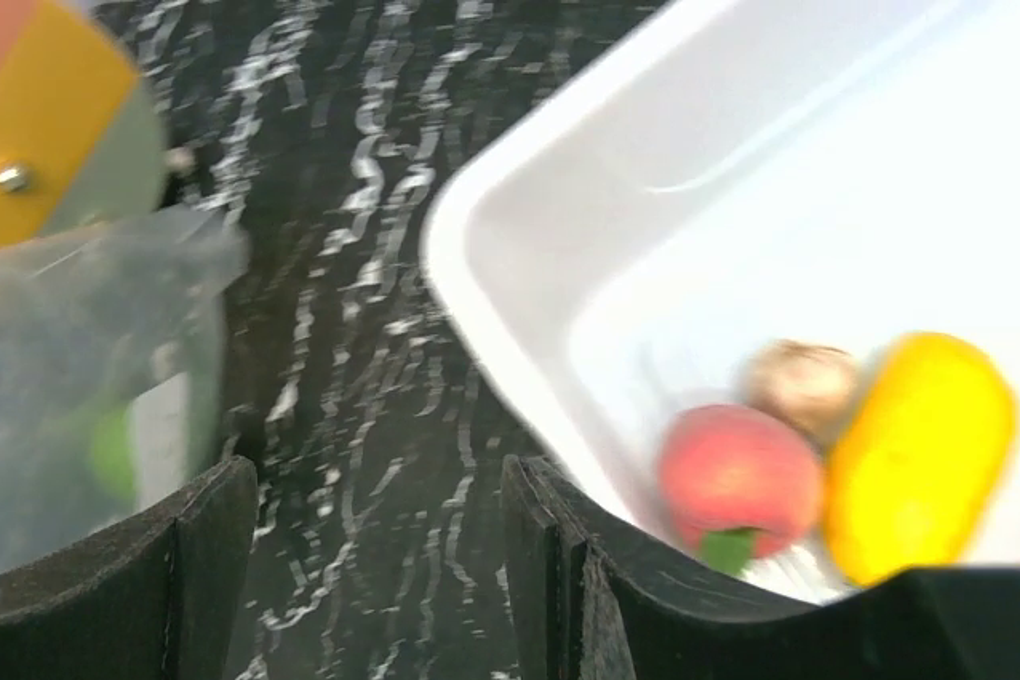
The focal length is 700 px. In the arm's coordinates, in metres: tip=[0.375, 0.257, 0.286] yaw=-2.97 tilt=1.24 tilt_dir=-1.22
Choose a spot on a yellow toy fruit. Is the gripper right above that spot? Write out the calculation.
Yellow toy fruit: pixel (924, 444)
Where the gripper would land: (605, 559)
Error right in the image: about 0.144 m
Error up in the image: about 0.037 m
Image right, in the arm's axes = (cos(yaw), sin(yaw)) = (cos(-2.97), sin(-2.97)) = (-0.985, -0.171)
Image up, in the arm's axes = (-sin(yaw), cos(yaw)) = (0.171, -0.985)
Move = error right * image right + error up * image up = 0.144 * (-0.985, -0.171) + 0.037 * (0.171, -0.985) = (-0.136, -0.061) m
Target = tip + move = (0.375, 0.257) + (-0.136, -0.061) = (0.239, 0.196) m
Length of the move = sqrt((-0.136)^2 + (-0.061)^2) = 0.149 m
Lined up (within 0.02 m)? 0.149 >= 0.02, so no
